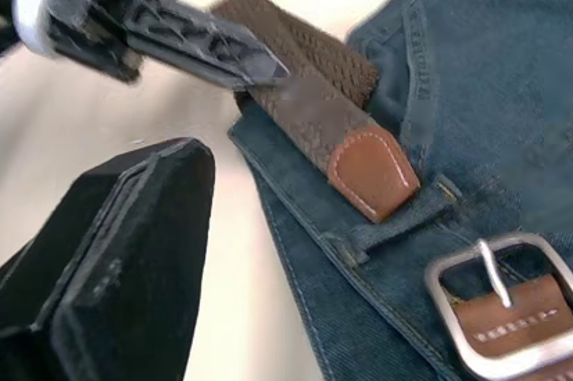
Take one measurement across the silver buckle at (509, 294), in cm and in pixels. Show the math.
Physical size ≈ 3.9 cm
Opposite edges: (485, 241), (542, 366)
Size in pixels = √((542 - 485)² + (366 - 241)²) = 137 px
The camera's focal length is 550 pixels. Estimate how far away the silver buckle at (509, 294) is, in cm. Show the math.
Depth = focal length · physical size / size in pixels = 550 · 3.9 / 137 = 15.7 cm
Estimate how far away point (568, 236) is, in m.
0.180
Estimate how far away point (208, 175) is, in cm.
9.7
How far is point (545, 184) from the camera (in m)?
0.203
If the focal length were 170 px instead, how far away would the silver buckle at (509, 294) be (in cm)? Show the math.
Depth = focal length · physical size / size in pixels = 170 · 3.9 / 137 = 4.8 cm
